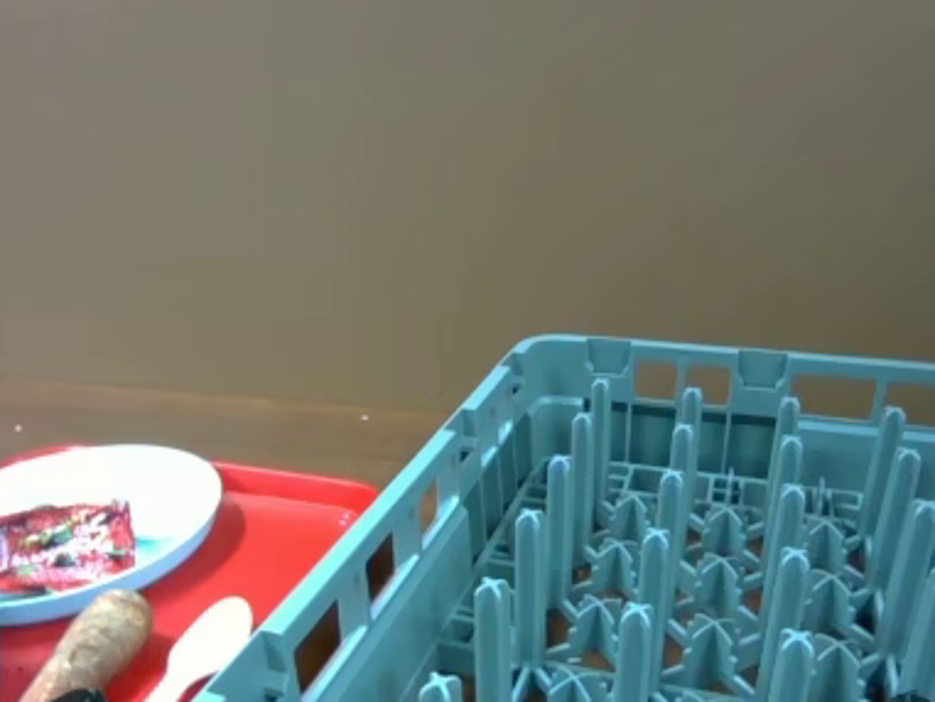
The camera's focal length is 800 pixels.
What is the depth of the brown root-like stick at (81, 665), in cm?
36.6
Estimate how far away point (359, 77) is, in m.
0.568
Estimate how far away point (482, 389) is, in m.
0.443
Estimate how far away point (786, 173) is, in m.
0.529
